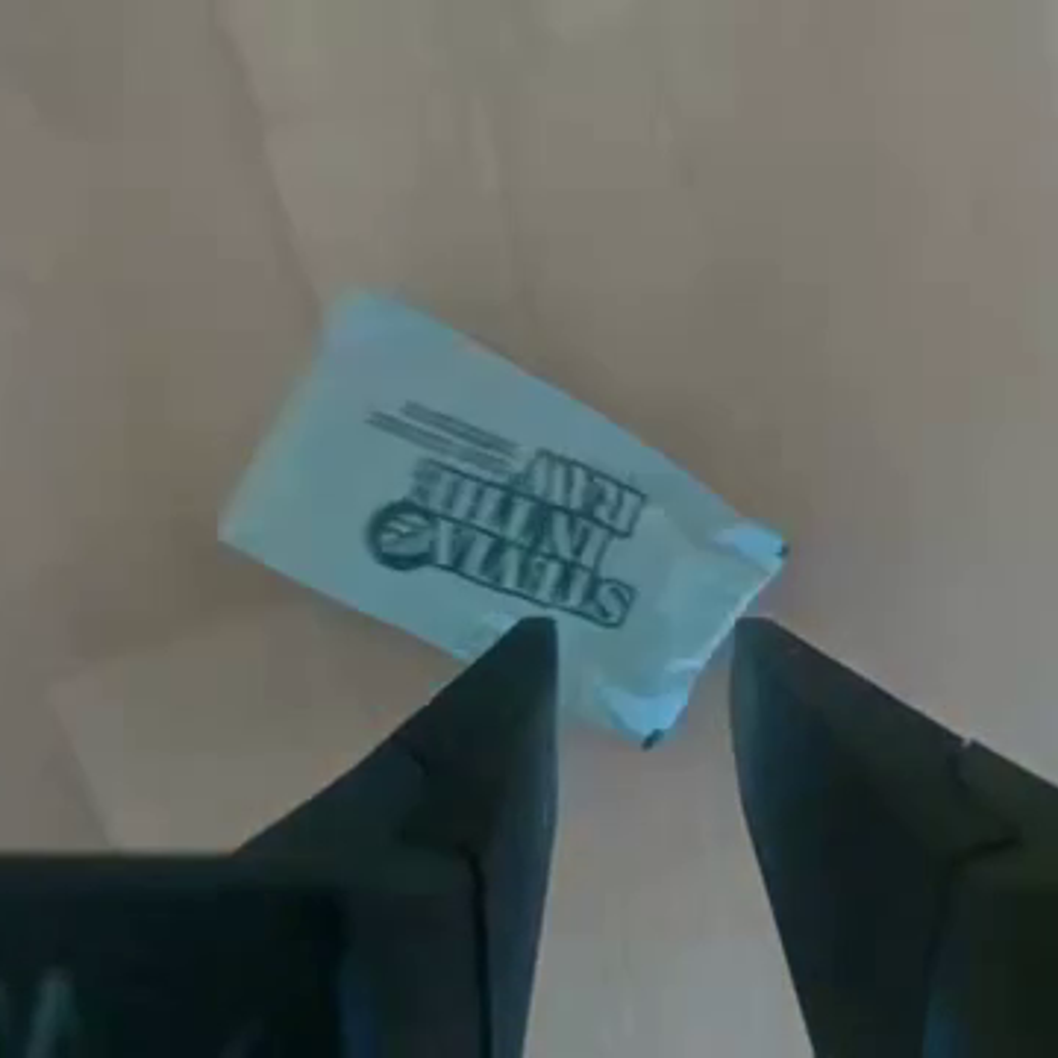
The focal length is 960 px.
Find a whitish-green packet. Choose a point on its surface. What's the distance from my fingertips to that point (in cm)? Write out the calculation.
Where the fingertips would meet: at (637, 690), depth ≈ 10.9 cm
Whitish-green packet: at (492, 553), depth ≈ 11.7 cm
Forward = object depth − fingertip depth = 11.7 − 10.9 = 0.8 cm
Right of the fingertips ≈ -1.7 cm
Down from the fingertips ≈ -1.5 cm
Straight-line distance = √(forward² + right² + down²) = √(0.8² + (-1.7)² + (-1.5)²) = 2.4 cm
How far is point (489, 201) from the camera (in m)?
0.110
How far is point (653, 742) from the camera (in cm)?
12.2
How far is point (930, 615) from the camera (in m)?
0.123
